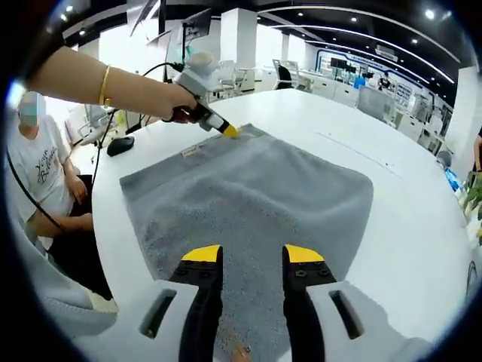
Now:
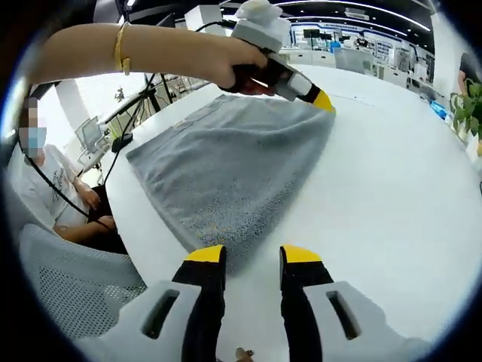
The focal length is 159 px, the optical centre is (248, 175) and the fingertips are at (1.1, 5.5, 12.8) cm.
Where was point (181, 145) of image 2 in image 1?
[190, 196]
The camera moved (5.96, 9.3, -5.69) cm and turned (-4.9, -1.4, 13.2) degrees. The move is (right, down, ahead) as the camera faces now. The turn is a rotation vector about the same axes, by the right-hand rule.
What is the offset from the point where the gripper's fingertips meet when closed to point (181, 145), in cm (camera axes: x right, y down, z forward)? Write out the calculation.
In image 1: (190, 196)
Lens distortion: too large to triangulate
Estimated depth ~ 29.4 cm
Right of the camera ~ -13.5 cm
Down from the camera ~ -6.1 cm
From the fingertips = (right, down, depth) - fingertips = (-13.5, -6.1, 29.4) - (1.1, 5.5, 12.8) = (-14.6, -11.6, 16.6) cm
Would closing now pinch that exact spot? no
